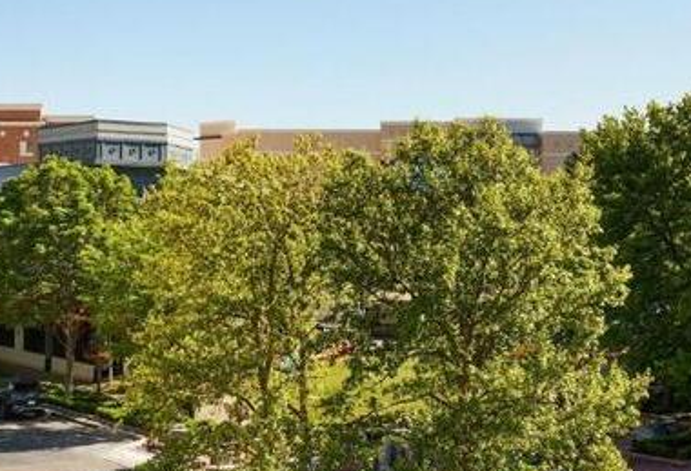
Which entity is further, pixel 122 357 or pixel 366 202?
pixel 122 357

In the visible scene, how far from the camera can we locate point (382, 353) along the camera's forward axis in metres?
23.4

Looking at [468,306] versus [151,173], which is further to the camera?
[151,173]

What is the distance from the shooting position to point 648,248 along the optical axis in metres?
41.5

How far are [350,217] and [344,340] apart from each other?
2.66 metres

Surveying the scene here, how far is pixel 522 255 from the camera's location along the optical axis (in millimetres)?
22732

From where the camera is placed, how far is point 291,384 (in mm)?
24696

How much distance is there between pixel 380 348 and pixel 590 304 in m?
4.59

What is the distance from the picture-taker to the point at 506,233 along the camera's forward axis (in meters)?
22.4

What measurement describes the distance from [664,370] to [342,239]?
19379 millimetres

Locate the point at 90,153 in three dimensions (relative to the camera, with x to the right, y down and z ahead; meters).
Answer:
(-16.77, -5.37, 73.44)

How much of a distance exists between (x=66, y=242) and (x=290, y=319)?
2916 cm

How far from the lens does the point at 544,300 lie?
22.7 metres

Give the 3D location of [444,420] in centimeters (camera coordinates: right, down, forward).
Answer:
(191, 360, 2202)

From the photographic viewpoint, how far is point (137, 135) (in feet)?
243

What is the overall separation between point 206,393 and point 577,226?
8728 mm

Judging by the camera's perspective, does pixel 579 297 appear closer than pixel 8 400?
Yes

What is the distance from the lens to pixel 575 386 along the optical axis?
2277cm

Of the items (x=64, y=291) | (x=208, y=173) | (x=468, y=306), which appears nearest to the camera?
(x=468, y=306)

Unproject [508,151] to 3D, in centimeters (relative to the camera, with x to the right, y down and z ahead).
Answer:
(339, -175, 2393)

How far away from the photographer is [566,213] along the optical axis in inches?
945

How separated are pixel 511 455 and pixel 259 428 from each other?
507 cm

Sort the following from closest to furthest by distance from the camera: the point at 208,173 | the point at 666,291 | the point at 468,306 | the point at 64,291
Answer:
the point at 468,306 → the point at 208,173 → the point at 666,291 → the point at 64,291
